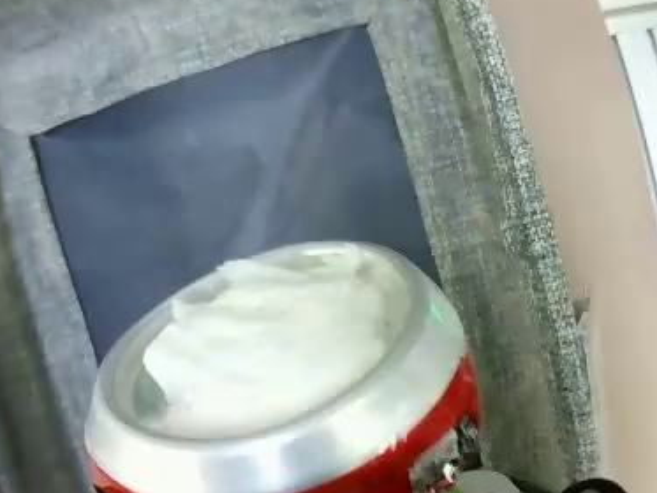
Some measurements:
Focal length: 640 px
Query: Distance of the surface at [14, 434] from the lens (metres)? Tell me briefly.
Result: The distance between the lens and the surface at [14, 434] is 0.237m.
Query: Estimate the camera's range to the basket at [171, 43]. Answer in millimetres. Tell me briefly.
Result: Seen from the camera, the basket at [171, 43] lies at a depth of 262mm.
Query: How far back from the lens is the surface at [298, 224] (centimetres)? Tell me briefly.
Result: The z-distance from the camera to the surface at [298, 224] is 27.0cm.
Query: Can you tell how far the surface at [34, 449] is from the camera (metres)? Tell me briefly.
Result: Relative to the camera, the surface at [34, 449] sits at a depth of 0.246m.
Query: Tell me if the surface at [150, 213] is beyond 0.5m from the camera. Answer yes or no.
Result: No
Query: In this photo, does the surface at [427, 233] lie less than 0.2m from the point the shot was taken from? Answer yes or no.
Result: No
